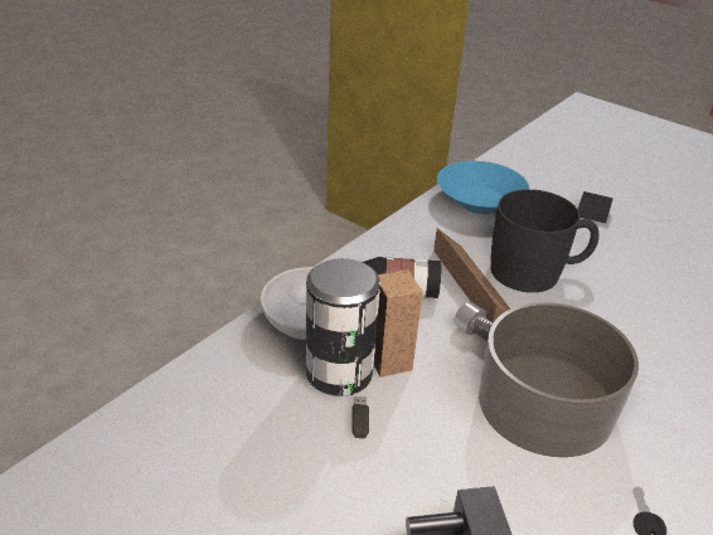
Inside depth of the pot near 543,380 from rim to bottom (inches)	2.6
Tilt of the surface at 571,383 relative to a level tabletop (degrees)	0
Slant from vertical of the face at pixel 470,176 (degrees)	48
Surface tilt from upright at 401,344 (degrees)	0
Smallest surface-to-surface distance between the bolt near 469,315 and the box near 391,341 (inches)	2.6
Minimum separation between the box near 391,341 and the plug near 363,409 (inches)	1.4
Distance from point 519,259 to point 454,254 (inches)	3.0
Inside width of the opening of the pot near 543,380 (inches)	5.0
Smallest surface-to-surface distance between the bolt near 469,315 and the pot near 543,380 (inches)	0.5
